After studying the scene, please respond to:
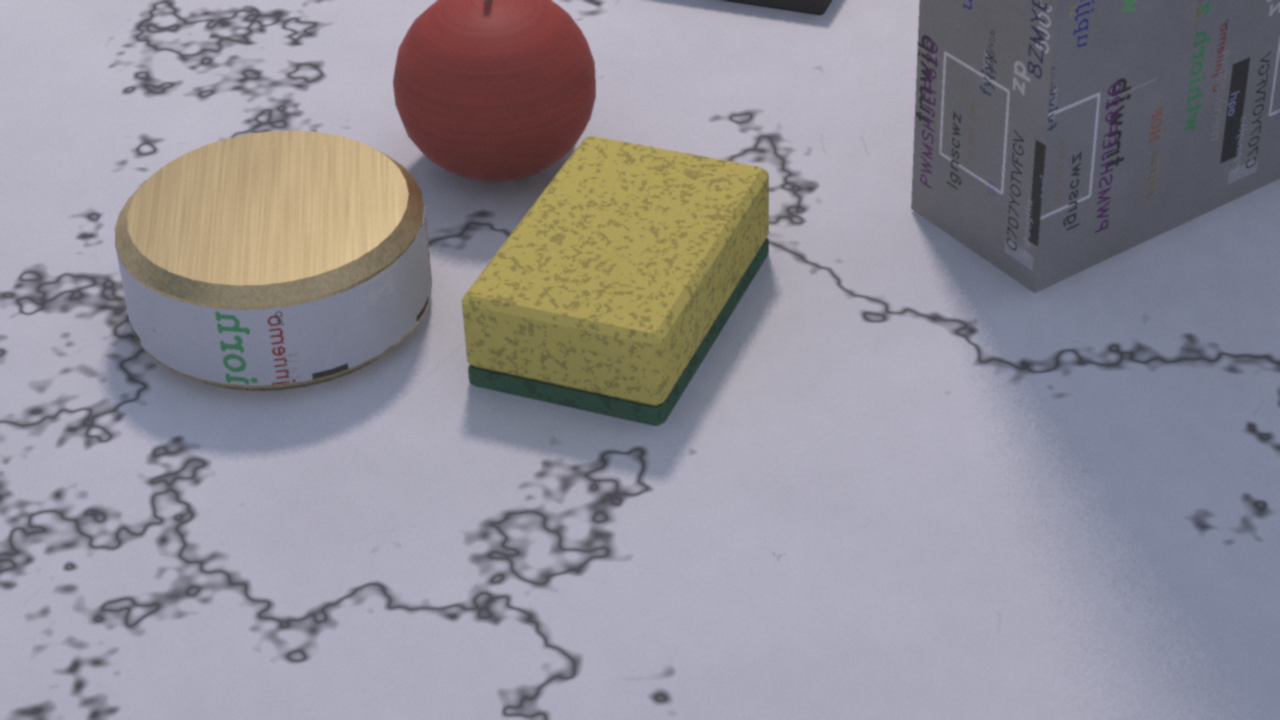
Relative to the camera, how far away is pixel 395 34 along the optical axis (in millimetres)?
829

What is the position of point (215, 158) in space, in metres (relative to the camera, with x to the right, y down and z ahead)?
(-0.120, -0.057, 0.705)

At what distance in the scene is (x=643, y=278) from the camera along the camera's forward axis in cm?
66.0

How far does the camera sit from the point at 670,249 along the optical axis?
67.1 cm

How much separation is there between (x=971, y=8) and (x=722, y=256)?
3.74 inches

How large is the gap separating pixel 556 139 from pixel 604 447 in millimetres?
120

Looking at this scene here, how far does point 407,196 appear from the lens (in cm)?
68.6

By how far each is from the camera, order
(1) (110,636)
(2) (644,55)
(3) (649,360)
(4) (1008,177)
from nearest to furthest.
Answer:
1. (1) (110,636)
2. (3) (649,360)
3. (4) (1008,177)
4. (2) (644,55)

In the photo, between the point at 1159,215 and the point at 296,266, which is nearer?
the point at 296,266

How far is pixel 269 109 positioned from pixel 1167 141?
282mm

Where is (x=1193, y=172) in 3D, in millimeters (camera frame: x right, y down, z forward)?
(159, -54, 715)

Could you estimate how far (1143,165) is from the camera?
2.294 feet

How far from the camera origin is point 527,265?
0.667m

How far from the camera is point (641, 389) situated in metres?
0.651

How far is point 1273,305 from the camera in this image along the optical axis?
0.692 meters

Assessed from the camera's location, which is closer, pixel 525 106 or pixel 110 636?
pixel 110 636

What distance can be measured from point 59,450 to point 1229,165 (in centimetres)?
34.0
